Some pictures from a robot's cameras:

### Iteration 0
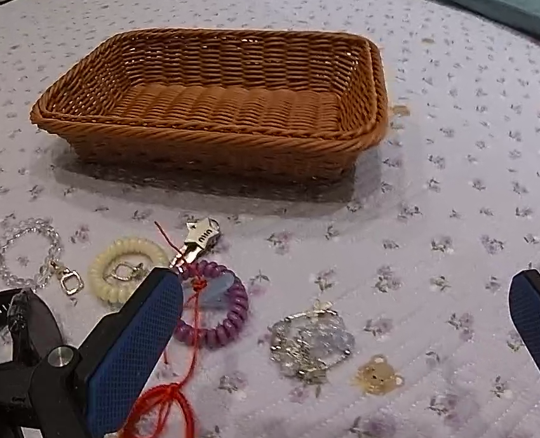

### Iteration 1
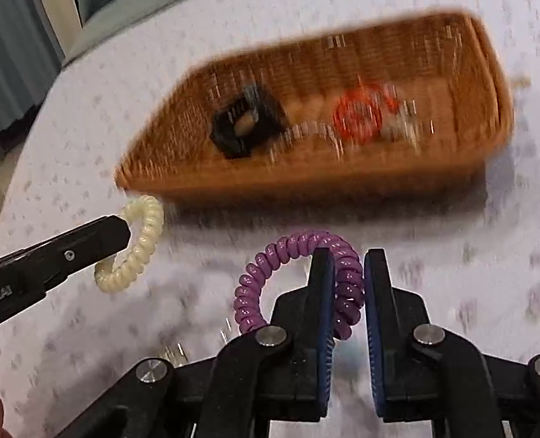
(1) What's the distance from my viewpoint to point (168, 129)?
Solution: 34.3 cm
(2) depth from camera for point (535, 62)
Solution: 28.2 cm
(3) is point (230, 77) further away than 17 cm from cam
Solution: yep
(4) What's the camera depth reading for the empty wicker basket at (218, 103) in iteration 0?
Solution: 35.2 cm
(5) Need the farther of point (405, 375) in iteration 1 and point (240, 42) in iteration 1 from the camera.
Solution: point (240, 42) in iteration 1
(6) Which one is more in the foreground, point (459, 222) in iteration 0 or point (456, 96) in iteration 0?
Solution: point (459, 222) in iteration 0
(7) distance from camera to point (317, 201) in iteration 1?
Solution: 26.9 cm
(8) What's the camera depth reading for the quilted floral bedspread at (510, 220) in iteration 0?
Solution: 24.8 cm
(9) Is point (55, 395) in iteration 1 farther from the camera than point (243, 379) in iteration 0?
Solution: yep
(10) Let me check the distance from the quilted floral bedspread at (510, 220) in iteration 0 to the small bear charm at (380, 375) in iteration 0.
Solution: 15.9 cm
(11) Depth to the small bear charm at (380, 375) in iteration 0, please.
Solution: 18.0 cm
